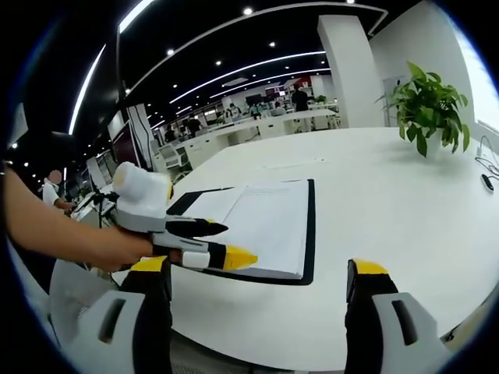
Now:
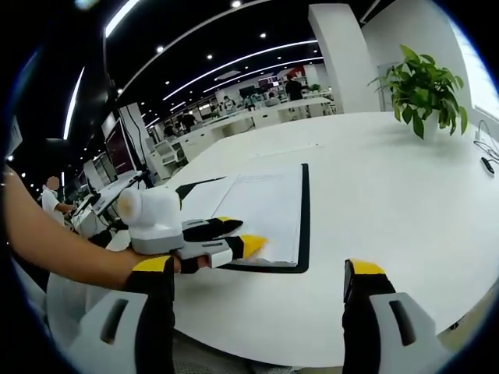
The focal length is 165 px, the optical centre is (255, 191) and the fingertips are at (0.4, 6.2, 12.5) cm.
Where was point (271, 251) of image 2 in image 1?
[277, 263]
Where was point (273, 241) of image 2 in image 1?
[279, 255]
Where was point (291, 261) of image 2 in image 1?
[297, 273]
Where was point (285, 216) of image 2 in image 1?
[291, 231]
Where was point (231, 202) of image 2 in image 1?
[238, 213]
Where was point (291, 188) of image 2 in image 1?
[298, 203]
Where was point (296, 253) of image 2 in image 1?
[302, 266]
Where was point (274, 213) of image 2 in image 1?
[280, 227]
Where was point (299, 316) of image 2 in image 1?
[303, 324]
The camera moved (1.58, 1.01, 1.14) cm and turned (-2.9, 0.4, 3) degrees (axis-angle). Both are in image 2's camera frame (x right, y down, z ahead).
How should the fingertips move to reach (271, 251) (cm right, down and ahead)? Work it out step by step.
In image 1: (277, 263)
Lens distortion: small
With the camera's turn undone = (277, 263) rotated by (2.9, -0.4, -3) degrees = (279, 252)
Shift in x = 279 - 271 = 8 px, too small to triangulate
Depth by eye ≈ 22.2 cm
Right of the camera ≈ 2.2 cm
Down from the camera ≈ 8.6 cm
From the fingertips = (right, down, depth) - fingertips = (2.2, 8.6, 22.2) - (0.4, 6.2, 12.5) = (1.8, 2.4, 9.7) cm
Would the fingertips close on that exact spot? no
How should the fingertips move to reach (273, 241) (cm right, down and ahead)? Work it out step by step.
In image 1: (279, 255)
Lens distortion: small
With the camera's turn undone = (279, 255) rotated by (2.9, -0.4, -3) degrees = (280, 244)
Shift in x = 280 - 273 = 7 px, too small to triangulate
Depth by eye ≈ 23.7 cm
Right of the camera ≈ 2.6 cm
Down from the camera ≈ 7.5 cm
From the fingertips = (right, down, depth) - fingertips = (2.6, 7.5, 23.7) - (0.4, 6.2, 12.5) = (2.2, 1.3, 11.2) cm
Would the fingertips close on that exact spot? no
